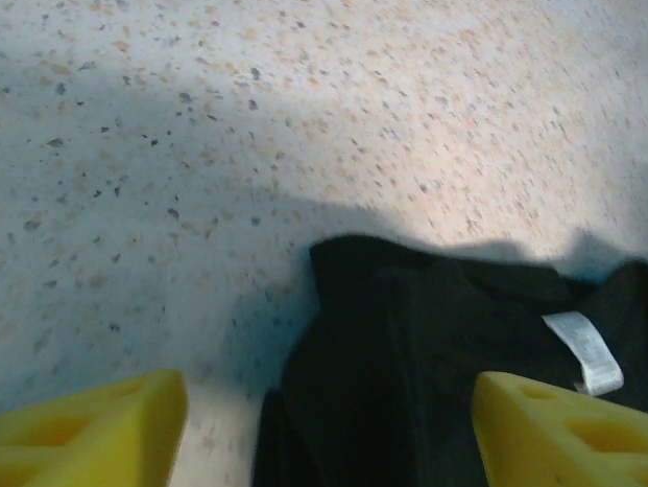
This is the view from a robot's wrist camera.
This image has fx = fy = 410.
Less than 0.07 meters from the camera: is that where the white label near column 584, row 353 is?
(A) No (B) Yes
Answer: A
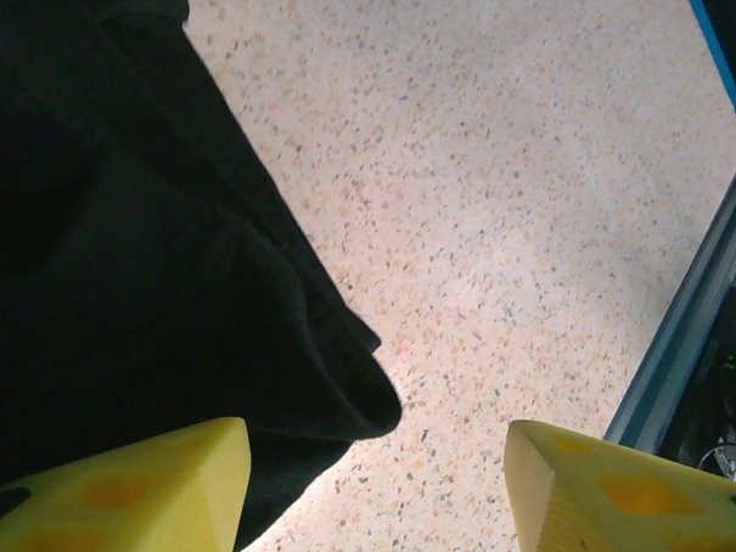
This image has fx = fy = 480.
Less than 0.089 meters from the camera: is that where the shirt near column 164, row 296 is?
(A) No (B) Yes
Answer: A
